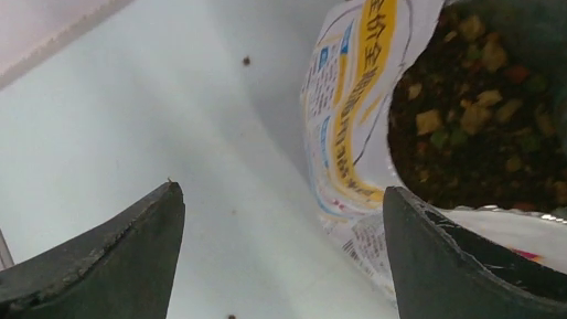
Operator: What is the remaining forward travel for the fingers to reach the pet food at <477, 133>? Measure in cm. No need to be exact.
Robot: 16 cm
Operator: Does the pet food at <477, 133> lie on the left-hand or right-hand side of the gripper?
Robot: right
